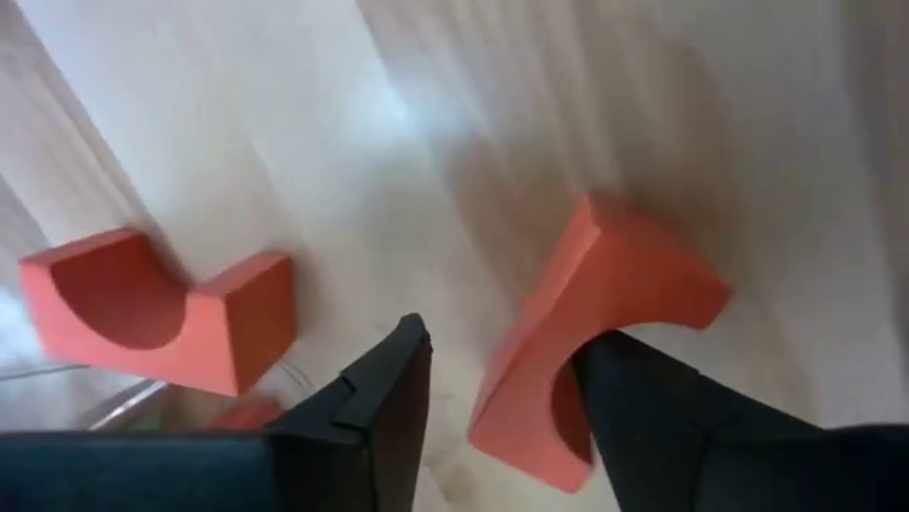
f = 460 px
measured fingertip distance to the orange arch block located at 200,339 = 2.9in
